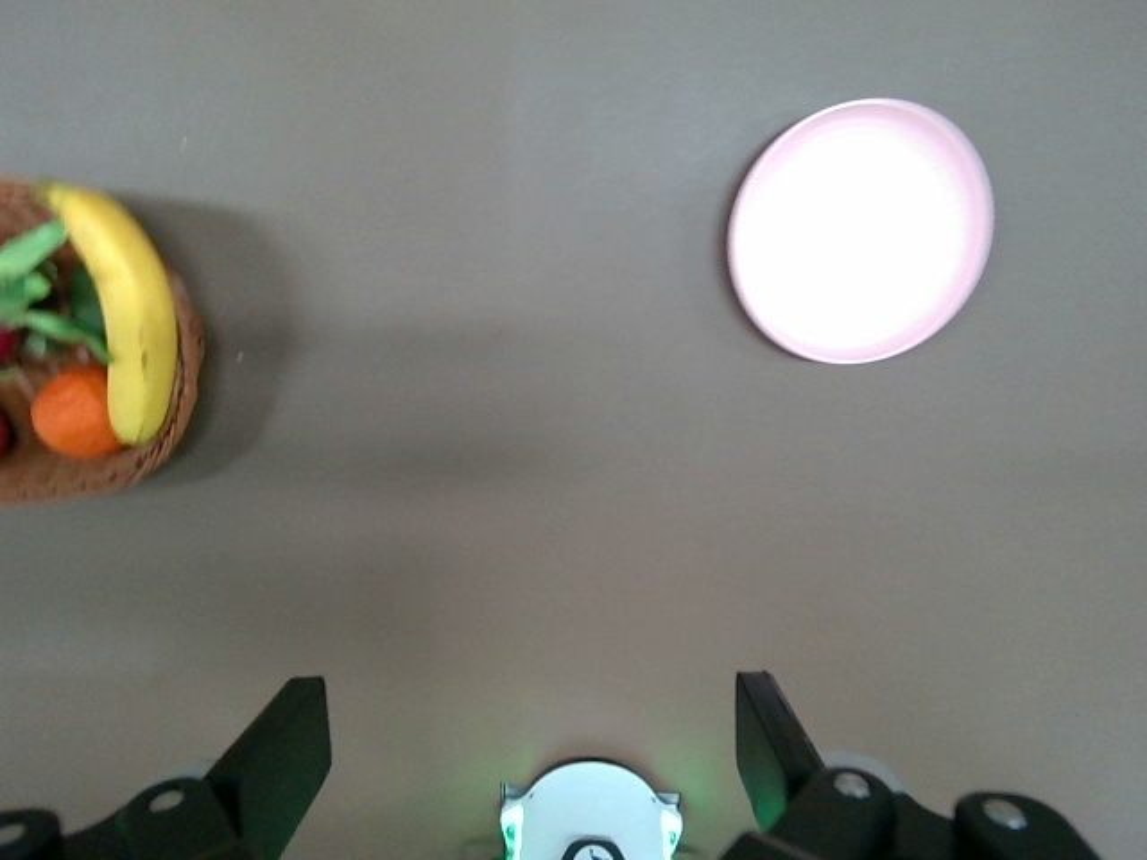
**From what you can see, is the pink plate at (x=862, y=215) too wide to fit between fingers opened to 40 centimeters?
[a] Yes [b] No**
b

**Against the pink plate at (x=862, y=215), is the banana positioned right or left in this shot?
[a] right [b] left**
b

